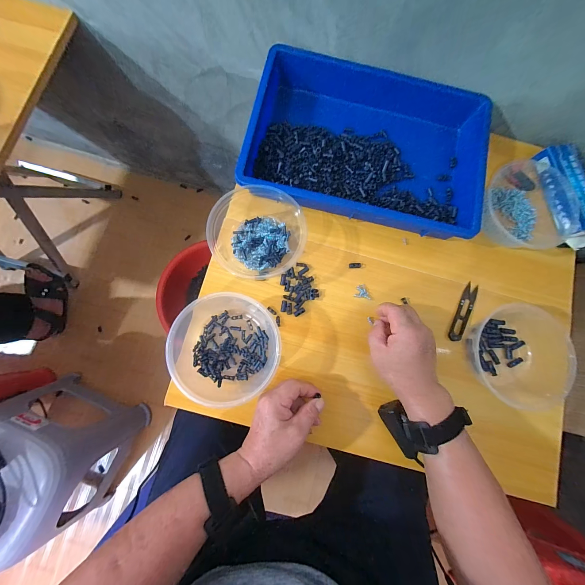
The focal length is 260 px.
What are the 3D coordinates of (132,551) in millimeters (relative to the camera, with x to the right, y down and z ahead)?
(-147, 237, 239)

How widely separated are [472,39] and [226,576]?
29.04 inches

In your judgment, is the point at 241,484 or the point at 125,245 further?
the point at 125,245

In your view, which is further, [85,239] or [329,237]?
[85,239]

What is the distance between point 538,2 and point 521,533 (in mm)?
597

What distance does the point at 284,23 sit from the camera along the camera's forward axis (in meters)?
0.393

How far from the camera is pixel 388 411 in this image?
0.374 meters

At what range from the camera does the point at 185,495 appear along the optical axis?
0.276m

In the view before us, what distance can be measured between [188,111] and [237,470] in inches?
29.10

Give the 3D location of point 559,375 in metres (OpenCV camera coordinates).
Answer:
(0.396, 0.124, 0.387)

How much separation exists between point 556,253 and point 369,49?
1.481 feet

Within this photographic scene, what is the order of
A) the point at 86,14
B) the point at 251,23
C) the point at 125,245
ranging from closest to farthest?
the point at 251,23
the point at 86,14
the point at 125,245

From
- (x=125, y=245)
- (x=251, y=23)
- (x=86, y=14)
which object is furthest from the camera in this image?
(x=125, y=245)

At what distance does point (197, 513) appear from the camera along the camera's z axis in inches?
10.51

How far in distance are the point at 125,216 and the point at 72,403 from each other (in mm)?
648

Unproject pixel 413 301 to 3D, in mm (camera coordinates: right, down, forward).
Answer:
(196, 15, 424)

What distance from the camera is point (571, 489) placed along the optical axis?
2.219 ft

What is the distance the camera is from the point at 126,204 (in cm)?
96.0

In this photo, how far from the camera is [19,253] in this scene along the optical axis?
902 mm

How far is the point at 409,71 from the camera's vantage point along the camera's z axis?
16.42 inches

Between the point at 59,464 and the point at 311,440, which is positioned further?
the point at 59,464

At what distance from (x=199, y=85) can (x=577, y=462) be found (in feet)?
4.206

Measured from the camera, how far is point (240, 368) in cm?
38.5
